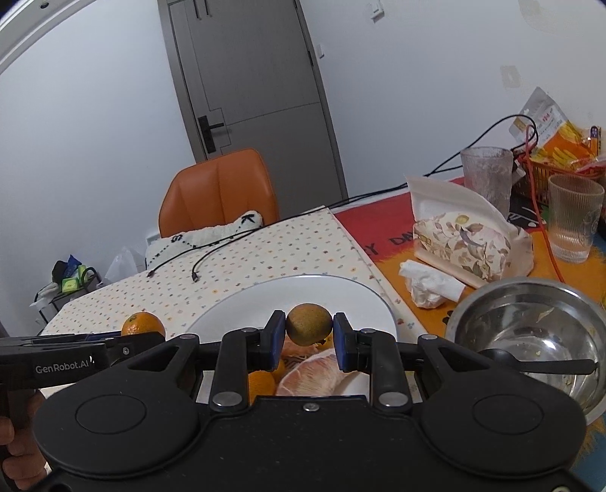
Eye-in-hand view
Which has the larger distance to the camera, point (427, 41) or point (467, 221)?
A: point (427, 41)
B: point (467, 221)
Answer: A
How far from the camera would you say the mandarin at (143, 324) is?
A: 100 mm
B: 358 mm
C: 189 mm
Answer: C
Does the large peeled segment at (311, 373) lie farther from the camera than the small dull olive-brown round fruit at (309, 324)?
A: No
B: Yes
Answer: B
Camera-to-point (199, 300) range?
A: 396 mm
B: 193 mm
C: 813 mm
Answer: A
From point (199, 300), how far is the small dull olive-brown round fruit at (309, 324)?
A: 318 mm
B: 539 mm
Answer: A
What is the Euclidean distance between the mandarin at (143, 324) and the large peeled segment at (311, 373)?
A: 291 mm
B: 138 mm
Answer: B
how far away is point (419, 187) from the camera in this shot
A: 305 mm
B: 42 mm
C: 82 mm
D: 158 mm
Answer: A
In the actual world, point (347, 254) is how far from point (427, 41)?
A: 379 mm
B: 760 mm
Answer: B
